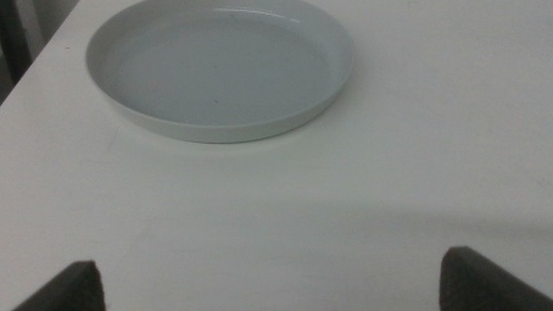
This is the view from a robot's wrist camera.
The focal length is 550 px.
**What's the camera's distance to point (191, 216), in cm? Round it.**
About 29 cm from the camera.

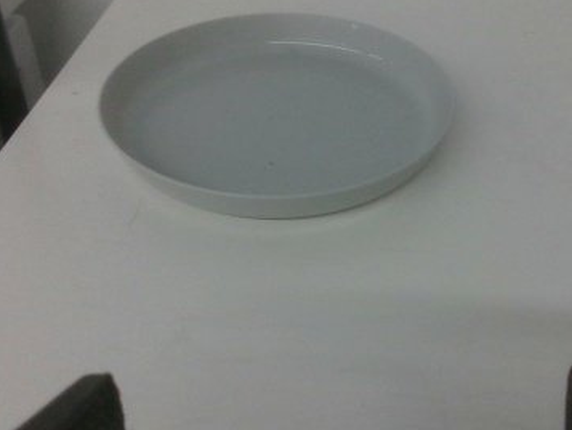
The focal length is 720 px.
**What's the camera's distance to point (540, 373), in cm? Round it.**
About 26 cm from the camera.

